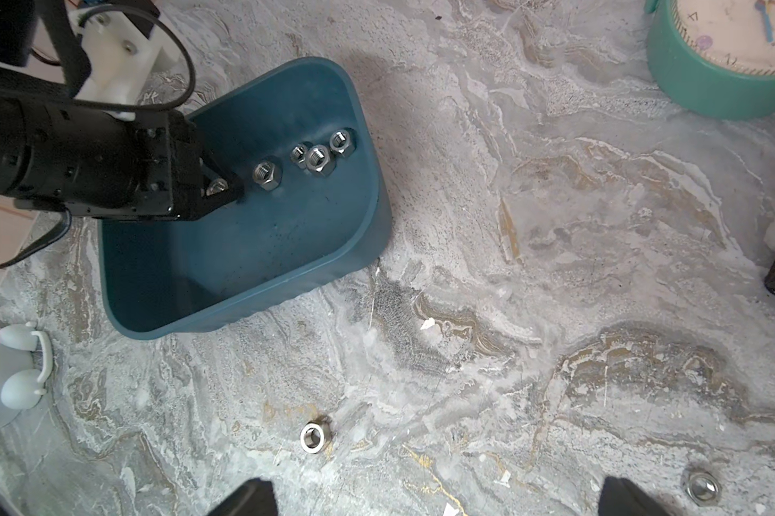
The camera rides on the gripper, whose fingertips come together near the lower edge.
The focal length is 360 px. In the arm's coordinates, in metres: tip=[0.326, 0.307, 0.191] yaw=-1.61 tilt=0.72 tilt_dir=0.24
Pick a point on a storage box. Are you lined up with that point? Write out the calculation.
Storage box: at (376, 211)
Going straight down, the gripper lands at: (498, 423)
Offset right in the image ≈ -0.077 m
Offset up in the image ≈ 0.138 m
Image right, in the arm's axes = (cos(yaw), sin(yaw)) = (cos(-1.61), sin(-1.61)) = (-0.039, -0.999)
Image up, in the arm's axes = (-sin(yaw), cos(yaw)) = (0.999, -0.039)
Move = offset right · image right + offset up · image up = -0.077 · (-0.039, -0.999) + 0.138 · (0.999, -0.039) = (0.141, 0.072) m
Target = tip + move = (0.326, 0.307) + (0.141, 0.072) = (0.467, 0.379) m
Length of the move = √(0.141² + 0.072²) = 0.158 m
Lined up (within 0.02 m)? 0.158 ≥ 0.02, so no
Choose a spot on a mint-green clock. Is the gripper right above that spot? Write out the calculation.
Mint-green clock: at (752, 61)
Going straight down, the gripper lands at: (498, 423)
Offset right in the image ≈ 0.177 m
Offset up in the image ≈ 0.225 m
Image right, in the arm's axes = (cos(yaw), sin(yaw)) = (cos(-1.61), sin(-1.61)) = (-0.039, -0.999)
Image up, in the arm's axes = (-sin(yaw), cos(yaw)) = (0.999, -0.039)
Move = offset right · image right + offset up · image up = 0.177 · (-0.039, -0.999) + 0.225 · (0.999, -0.039) = (0.218, -0.186) m
Target = tip + move = (0.326, 0.307) + (0.218, -0.186) = (0.544, 0.121) m
Length of the move = √(0.218² + (-0.186)²) = 0.287 m
Lined up (within 0.02 m)? 0.287 ≥ 0.02, so no
